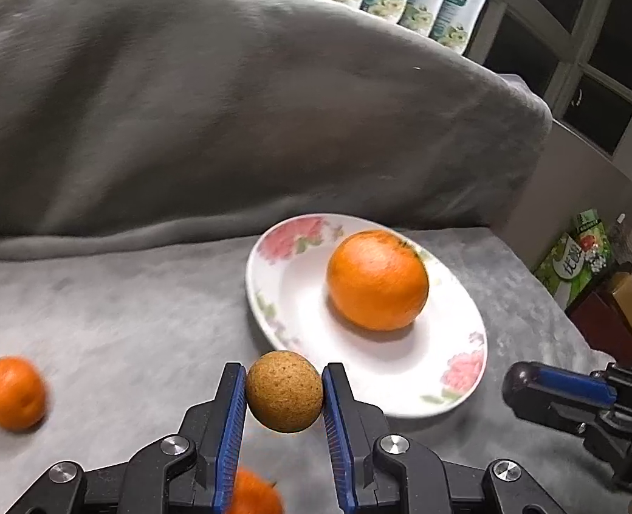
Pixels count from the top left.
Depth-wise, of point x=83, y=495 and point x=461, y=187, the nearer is point x=83, y=495.
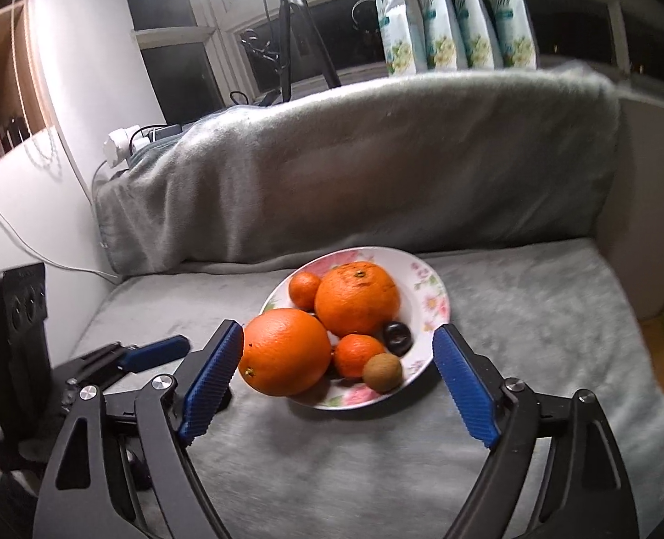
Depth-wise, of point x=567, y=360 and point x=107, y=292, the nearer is point x=567, y=360.
